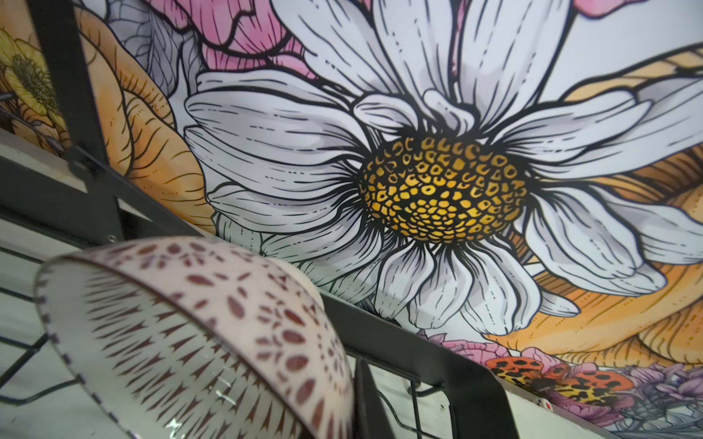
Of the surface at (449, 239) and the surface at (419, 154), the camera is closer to the surface at (419, 154).
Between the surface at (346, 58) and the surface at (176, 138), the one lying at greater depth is the surface at (176, 138).
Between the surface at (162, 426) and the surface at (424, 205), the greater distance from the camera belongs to the surface at (424, 205).
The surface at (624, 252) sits 162 millimetres from the camera.
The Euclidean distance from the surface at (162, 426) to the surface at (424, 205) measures 177 millimetres.
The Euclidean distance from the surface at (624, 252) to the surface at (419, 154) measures 150 millimetres.
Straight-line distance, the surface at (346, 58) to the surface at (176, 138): 134 millimetres.
